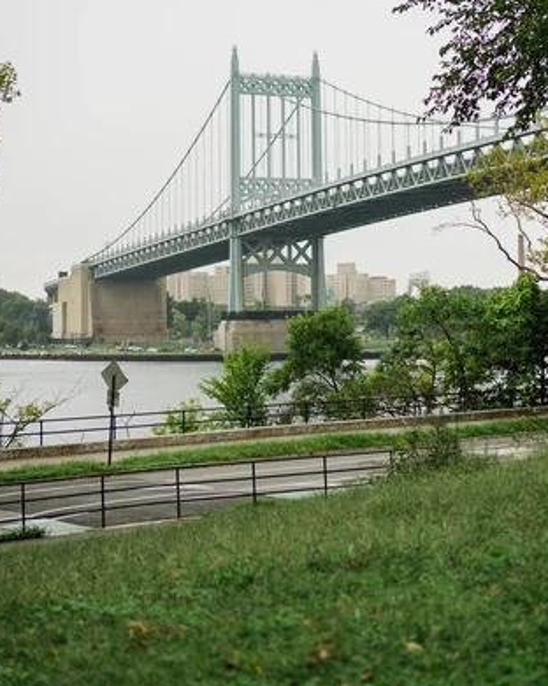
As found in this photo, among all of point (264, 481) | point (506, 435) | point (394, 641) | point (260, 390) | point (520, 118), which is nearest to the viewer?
point (394, 641)

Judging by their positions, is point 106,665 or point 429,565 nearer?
point 106,665

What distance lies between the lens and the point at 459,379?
33.8m

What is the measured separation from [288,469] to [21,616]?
517 inches

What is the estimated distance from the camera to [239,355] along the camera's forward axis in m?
42.5

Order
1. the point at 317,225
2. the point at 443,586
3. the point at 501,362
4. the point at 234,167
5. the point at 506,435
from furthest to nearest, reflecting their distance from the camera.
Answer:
the point at 234,167, the point at 317,225, the point at 501,362, the point at 506,435, the point at 443,586

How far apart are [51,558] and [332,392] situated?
2686 centimetres

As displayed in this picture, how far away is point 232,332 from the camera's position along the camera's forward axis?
219 feet

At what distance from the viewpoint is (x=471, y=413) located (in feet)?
94.5

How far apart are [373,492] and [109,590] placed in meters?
4.94

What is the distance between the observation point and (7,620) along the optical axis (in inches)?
279

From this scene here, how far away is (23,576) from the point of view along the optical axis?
8915mm

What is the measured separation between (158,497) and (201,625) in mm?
10629

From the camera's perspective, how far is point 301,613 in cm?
641

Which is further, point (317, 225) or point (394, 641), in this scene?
point (317, 225)

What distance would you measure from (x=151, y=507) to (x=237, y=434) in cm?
883

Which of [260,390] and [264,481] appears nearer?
[264,481]

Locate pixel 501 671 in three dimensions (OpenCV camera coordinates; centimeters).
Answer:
(110, 158, 512)

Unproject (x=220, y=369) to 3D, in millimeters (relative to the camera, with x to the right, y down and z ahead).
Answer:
(-3630, 1766, 70470)

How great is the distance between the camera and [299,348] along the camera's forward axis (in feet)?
124

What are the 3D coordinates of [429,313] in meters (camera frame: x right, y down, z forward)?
(5.19, -1.00, 34.65)

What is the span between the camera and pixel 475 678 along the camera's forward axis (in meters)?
5.03

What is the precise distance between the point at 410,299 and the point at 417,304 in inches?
35.3
